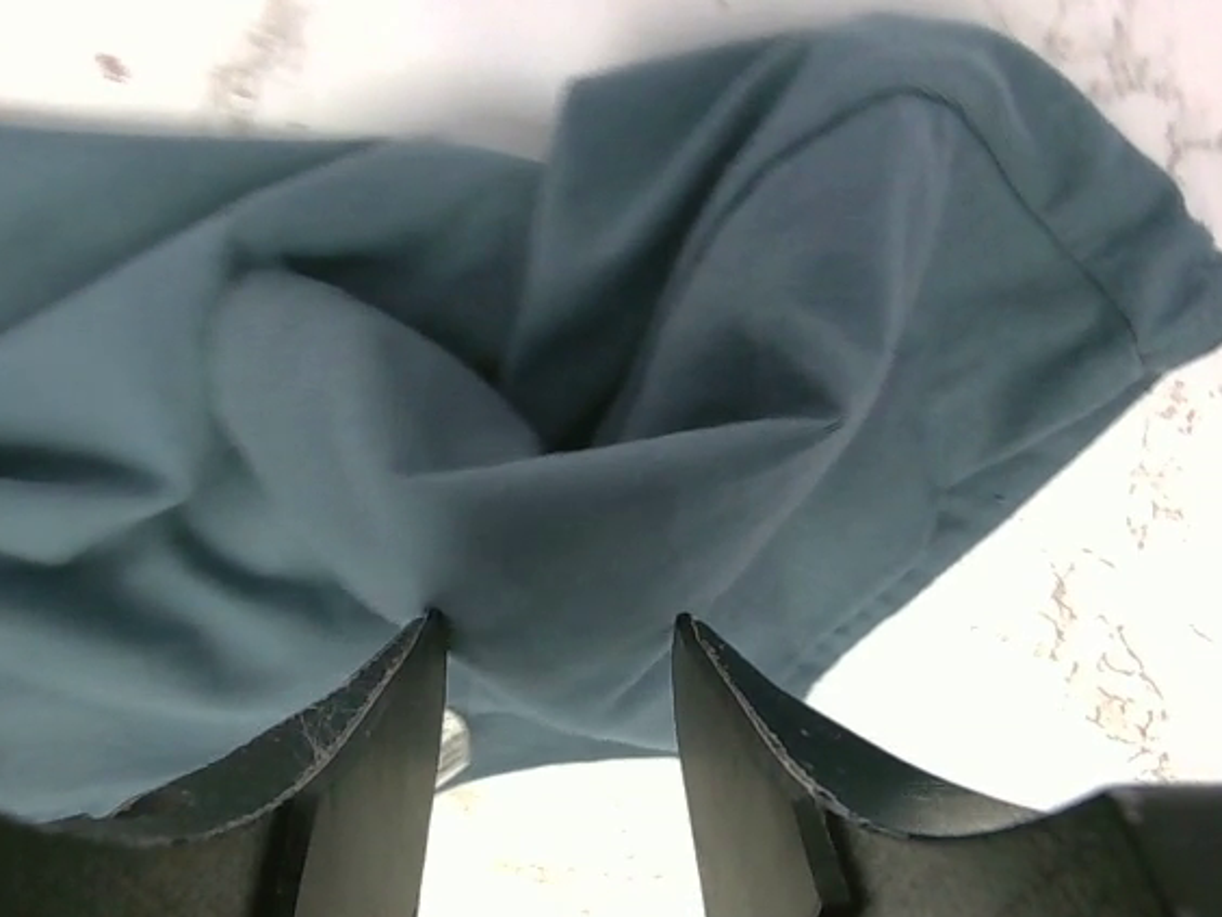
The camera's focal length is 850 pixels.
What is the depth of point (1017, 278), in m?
0.163
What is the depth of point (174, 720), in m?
0.227
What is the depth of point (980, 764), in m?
0.209
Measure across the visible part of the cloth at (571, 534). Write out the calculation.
True size ≈ 14.5 cm
Edge pixels: (534, 163), (594, 757)
Apparent size = √((594 − 534)² + (757 − 163)²) = 597 px
